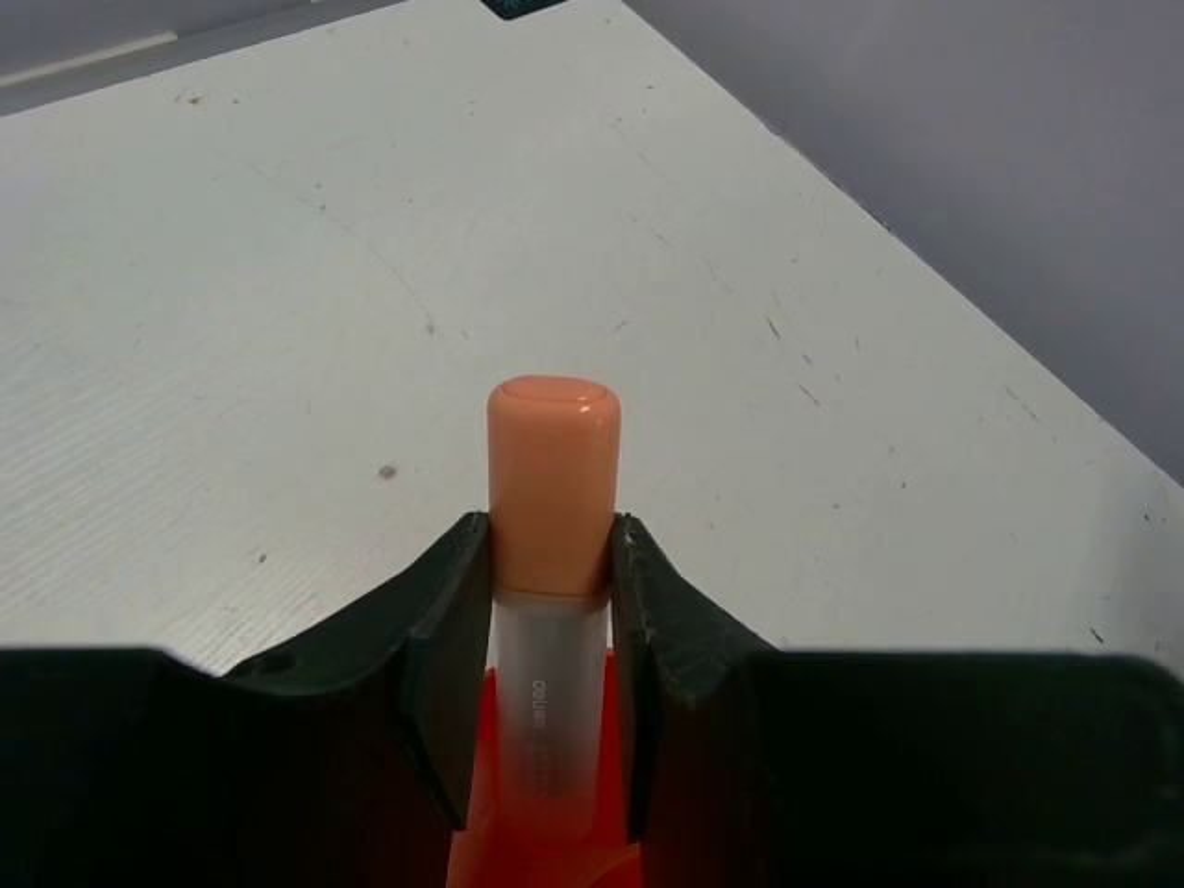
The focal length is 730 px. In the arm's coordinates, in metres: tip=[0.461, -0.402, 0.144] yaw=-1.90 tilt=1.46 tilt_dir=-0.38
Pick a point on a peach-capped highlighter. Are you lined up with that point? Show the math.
Peach-capped highlighter: at (554, 465)
Going straight down, the gripper lands at: (552, 532)
Offset right in the picture ≈ -0.007 m
Offset up in the picture ≈ 0.004 m
Picture right, in the arm's axes = (cos(yaw), sin(yaw)) = (cos(-1.90), sin(-1.90)) = (-0.323, -0.946)
Picture up, in the arm's axes = (-sin(yaw), cos(yaw)) = (0.946, -0.323)
Move = offset right · picture right + offset up · picture up = -0.007 · (-0.323, -0.946) + 0.004 · (0.946, -0.323) = (0.006, 0.005) m
New position = tip + move = (0.461, -0.402) + (0.006, 0.005) = (0.467, -0.397) m
Length of the move = √(0.006² + 0.005²) = 0.008 m
Lined up (within 0.02 m)? 0.008 < 0.02, so yes
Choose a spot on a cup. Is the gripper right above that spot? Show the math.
Cup: at (555, 853)
Going straight down, the gripper lands at: (552, 532)
Offset right in the picture ≈ 0.017 m
Offset up in the picture ≈ -0.056 m
Picture right, in the arm's axes = (cos(yaw), sin(yaw)) = (cos(-1.90), sin(-1.90)) = (-0.323, -0.946)
Picture up, in the arm's axes = (-sin(yaw), cos(yaw)) = (0.946, -0.323)
Move = offset right · picture right + offset up · picture up = 0.017 · (-0.323, -0.946) + (-0.056) · (0.946, -0.323) = (-0.058, 0.002) m
New position = tip + move = (0.461, -0.402) + (-0.058, 0.002) = (0.403, -0.400) m
Length of the move = √((-0.058)² + 0.002²) = 0.058 m
Lined up (within 0.02 m)? 0.058 ≥ 0.02, so no
